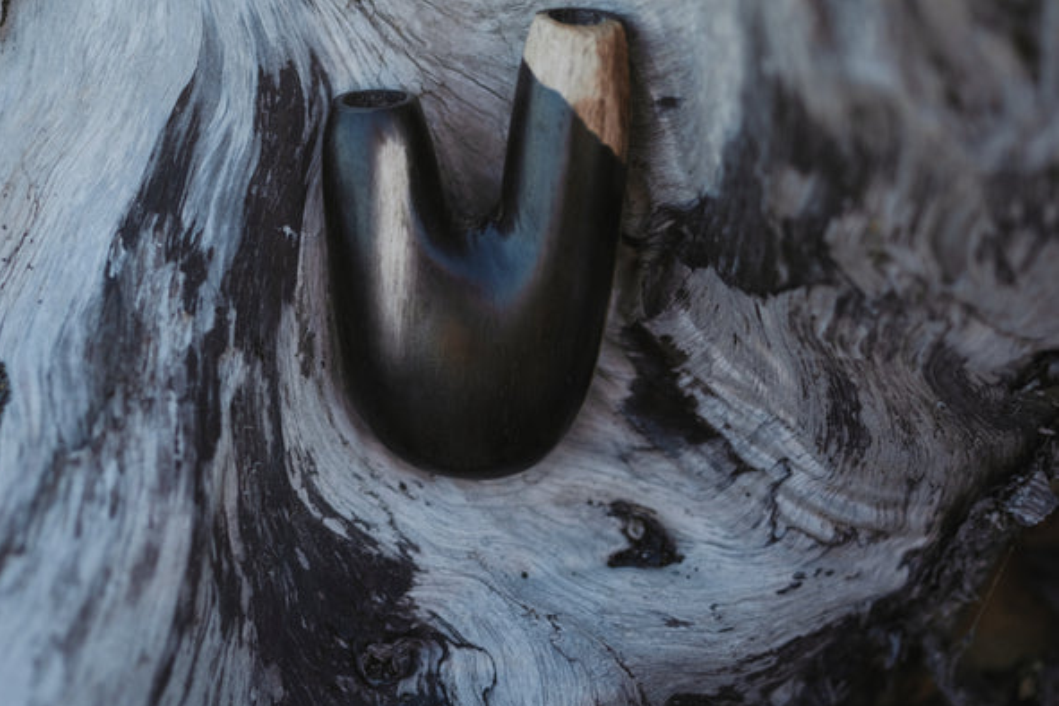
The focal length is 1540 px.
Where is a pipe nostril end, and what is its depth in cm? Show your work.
Position in the image: (375, 99)
Opposite edges: (335, 101), (413, 97)
Size in pixels = sqrt((413 - 335)^2 + (101 - 97)^2) = 78 px
True size ≈ 1.3 cm
Depth = focal length * true size / size in pixels = 1540 * 1.3 / 78 = 25.7 cm
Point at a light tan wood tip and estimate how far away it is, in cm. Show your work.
Position in the image: (585, 68)
Opposite edges: (552, 9), (626, 158)
Size in pixels = sqrt((626 - 552)^2 + (158 - 9)^2) = 166 px
True size ≈ 2.7 cm
Depth = focal length * true size / size in pixels = 1540 * 2.7 / 166 = 25.0 cm
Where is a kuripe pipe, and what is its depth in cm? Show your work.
Position in the image: (488, 282)
Opposite edges: (416, 461), (559, 9)
Size in pixels = sqrt((559 - 416)^2 + (461 - 9)^2) = 474 px
True size ≈ 7.9 cm
Depth = focal length * true size / size in pixels = 1540 * 7.9 / 474 = 25.7 cm
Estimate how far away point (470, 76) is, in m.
0.280
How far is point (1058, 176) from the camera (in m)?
0.215
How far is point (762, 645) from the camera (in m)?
0.269
